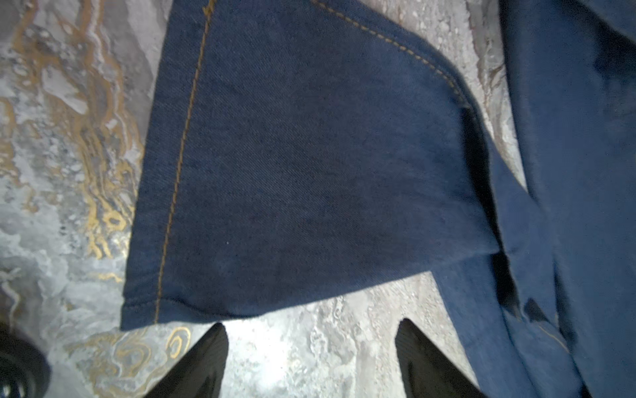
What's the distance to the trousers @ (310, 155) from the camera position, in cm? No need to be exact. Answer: 11
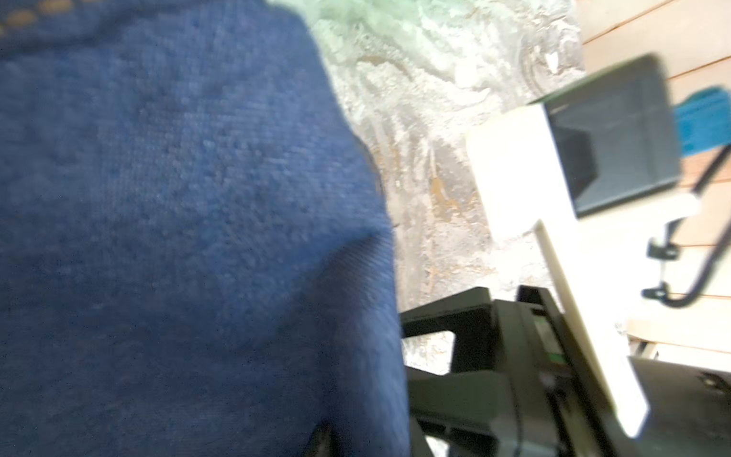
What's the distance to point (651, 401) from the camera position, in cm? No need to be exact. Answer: 10
